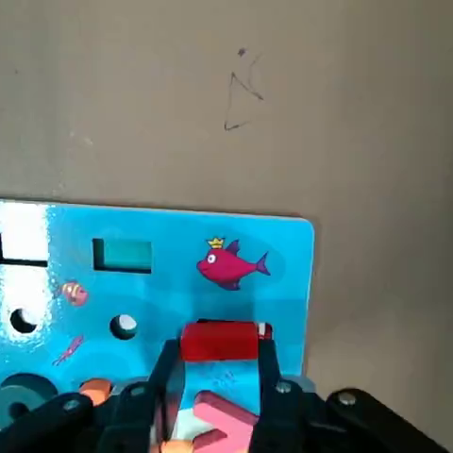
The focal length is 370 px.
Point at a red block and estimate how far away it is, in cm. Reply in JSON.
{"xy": [213, 340], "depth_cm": 14.7}
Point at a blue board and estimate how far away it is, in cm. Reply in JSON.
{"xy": [157, 283], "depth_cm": 15.8}
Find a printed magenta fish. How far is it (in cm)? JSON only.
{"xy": [224, 268], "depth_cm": 15.6}
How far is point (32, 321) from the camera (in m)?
0.164
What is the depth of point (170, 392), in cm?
12.0
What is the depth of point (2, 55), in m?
0.143
